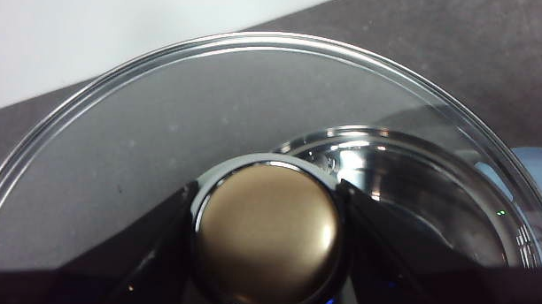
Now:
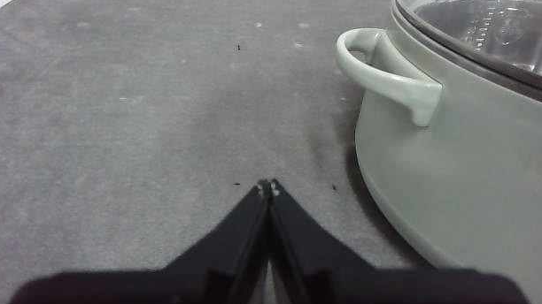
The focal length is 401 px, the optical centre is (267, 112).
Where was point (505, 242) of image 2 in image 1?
out of view
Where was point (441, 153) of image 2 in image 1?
out of view
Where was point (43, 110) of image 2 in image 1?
out of view
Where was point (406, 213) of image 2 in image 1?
out of view
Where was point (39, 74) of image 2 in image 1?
out of view
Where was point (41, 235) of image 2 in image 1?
out of view
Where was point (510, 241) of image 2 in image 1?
out of view
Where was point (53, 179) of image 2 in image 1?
out of view
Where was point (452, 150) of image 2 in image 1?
out of view
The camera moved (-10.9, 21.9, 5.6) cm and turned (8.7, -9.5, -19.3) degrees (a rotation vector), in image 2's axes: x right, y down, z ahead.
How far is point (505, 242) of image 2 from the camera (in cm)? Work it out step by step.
Match in image 1: out of view, so can't triangulate
Depth ≈ 18.8 cm
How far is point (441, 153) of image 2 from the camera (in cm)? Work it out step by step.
Match in image 1: out of view, so can't triangulate
Depth ≈ 20.3 cm
